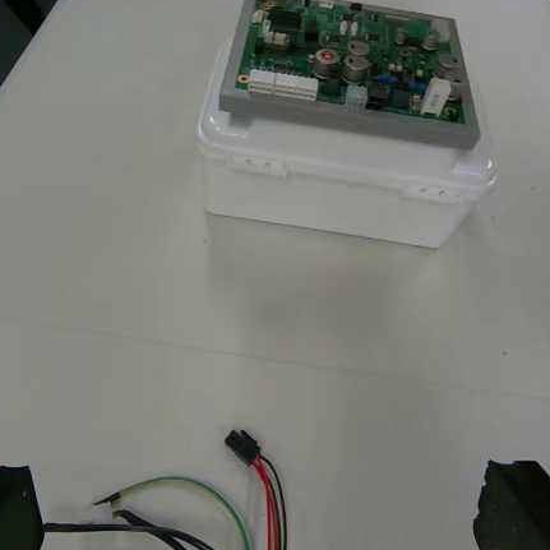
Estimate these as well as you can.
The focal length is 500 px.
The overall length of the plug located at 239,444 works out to 2.5 cm.
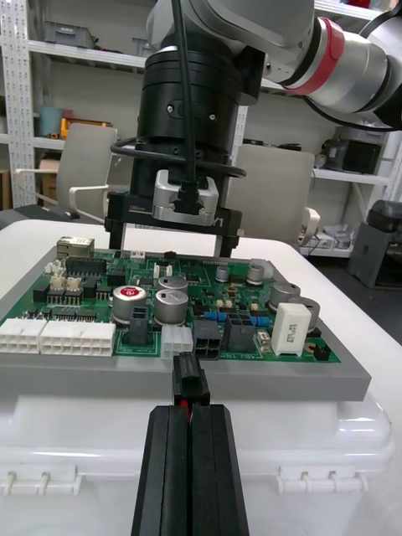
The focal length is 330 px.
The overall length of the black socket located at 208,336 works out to 2.0 cm.
